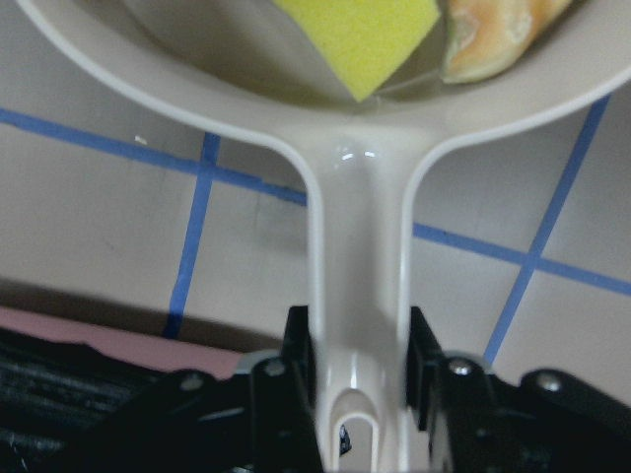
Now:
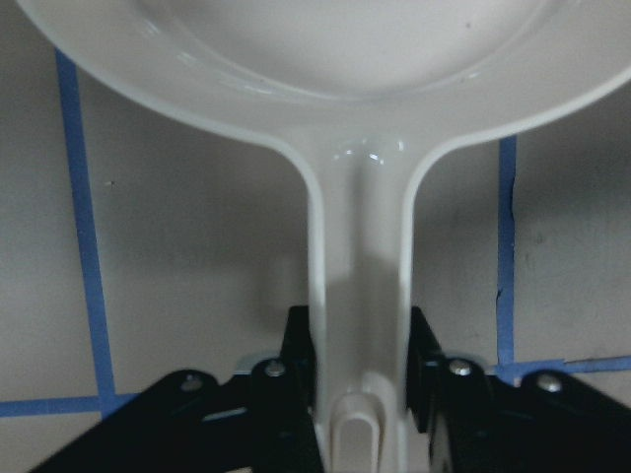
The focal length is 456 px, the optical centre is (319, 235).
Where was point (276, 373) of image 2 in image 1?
on the gripper
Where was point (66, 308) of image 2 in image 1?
out of view
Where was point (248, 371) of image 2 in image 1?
on the gripper
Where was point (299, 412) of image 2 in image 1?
on the gripper
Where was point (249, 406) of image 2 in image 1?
on the gripper
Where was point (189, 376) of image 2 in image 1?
on the gripper
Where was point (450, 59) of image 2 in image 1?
out of view
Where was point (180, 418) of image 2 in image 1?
on the gripper
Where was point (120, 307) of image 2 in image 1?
out of view
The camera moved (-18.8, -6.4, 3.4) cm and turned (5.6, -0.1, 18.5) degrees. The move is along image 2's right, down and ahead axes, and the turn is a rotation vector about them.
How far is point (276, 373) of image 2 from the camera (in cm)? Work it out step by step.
Match in image 1: it moves with the camera, so can't triangulate
Depth ≈ 10.6 cm
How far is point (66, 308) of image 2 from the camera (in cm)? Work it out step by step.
Match in image 1: out of view, so can't triangulate
Depth ≈ 25.5 cm
